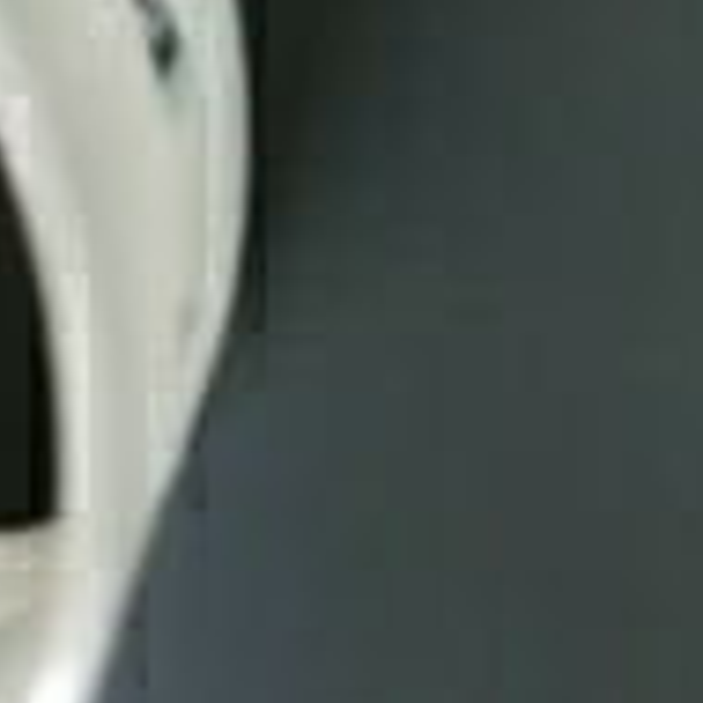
From the camera's point of view, how much farther is pixel (166, 662) than pixel (196, 203)? Report lengths in cm. A rough figure will do. Don't use digits.
five centimetres
From this vantage point, how far off is pixel (558, 521)? Report lengths in cm. A rough figure will do. Don't use digits.
twenty-one centimetres
What distance is pixel (210, 210) from the camera at? Report lengths in cm. A rough figure will do. Don't use digits.
eighteen centimetres
Depth estimate for pixel (662, 536), please. Report lengths in cm. A rough figure will do. Don't use digits.
twenty-two centimetres
What's the depth to pixel (307, 699)? Report lengths in cm. A rough figure will do. Don't use digits.
twenty-one centimetres
Determine the distance from pixel (307, 699) to pixel (662, 536). Report lengths in cm. A rough figure will do. Don't use digits.
seven centimetres
Please report the distance between the lens and pixel (684, 610). Report lengths in cm. A rough figure will do. Don't use digits.
twenty-two centimetres
